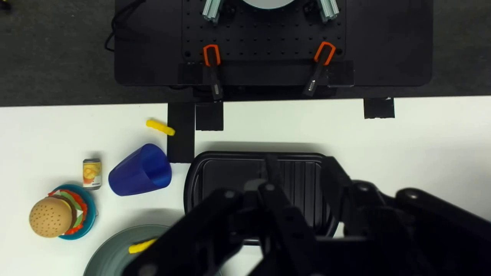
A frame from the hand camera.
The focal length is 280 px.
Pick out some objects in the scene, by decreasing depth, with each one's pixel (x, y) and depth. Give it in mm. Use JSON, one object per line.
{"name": "orange and black clamp", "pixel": [212, 59], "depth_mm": 522}
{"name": "teal bowl", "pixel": [89, 222], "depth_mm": 505}
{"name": "small food can", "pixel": [91, 167], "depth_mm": 500}
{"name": "orange and black clamp", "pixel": [326, 50], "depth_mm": 499}
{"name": "yellow toy french fry", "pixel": [160, 127], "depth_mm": 498}
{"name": "gray plate", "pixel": [111, 259], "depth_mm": 492}
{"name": "black tray", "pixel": [210, 171], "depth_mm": 488}
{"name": "blue plastic cup", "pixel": [148, 169], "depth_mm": 484}
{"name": "toy hamburger", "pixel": [64, 212], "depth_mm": 467}

